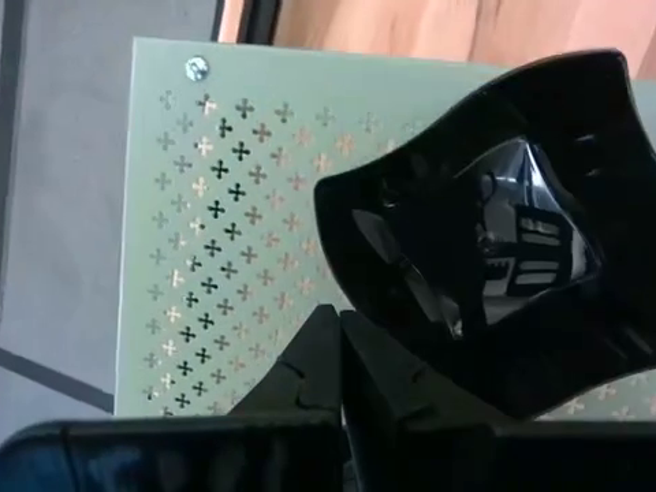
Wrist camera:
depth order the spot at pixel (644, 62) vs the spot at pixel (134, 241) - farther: spot at pixel (644, 62)
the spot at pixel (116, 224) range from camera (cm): 133.2
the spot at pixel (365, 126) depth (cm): 16.0
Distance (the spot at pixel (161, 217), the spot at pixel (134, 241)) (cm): 1.7
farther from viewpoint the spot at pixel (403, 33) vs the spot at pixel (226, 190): spot at pixel (403, 33)
